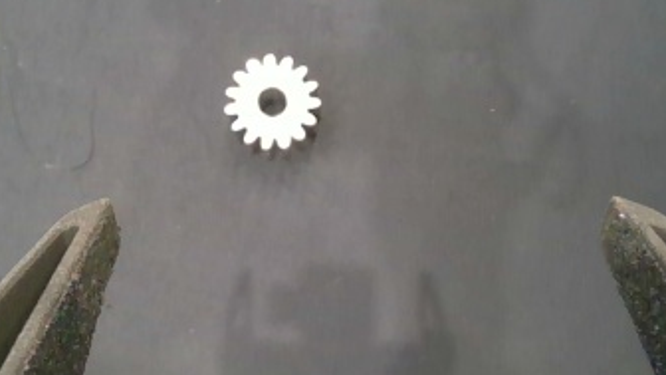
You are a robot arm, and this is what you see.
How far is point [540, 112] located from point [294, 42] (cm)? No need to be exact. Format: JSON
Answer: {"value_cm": 15}
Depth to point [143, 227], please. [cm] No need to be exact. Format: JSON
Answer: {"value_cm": 37}
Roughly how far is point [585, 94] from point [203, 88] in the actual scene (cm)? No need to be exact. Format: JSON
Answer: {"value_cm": 22}
